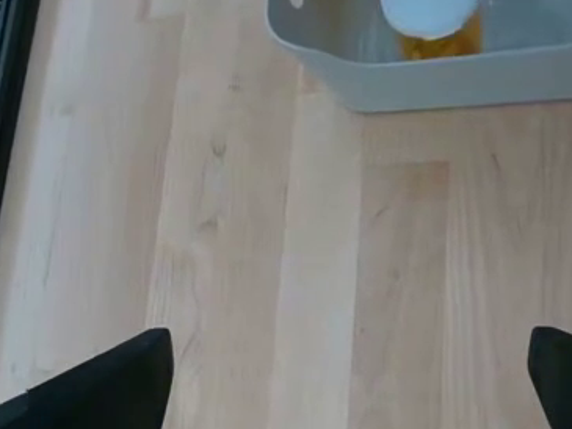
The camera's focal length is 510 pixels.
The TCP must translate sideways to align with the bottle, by 4.1 centimeters right.
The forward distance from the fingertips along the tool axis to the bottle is 14.8 centimeters.
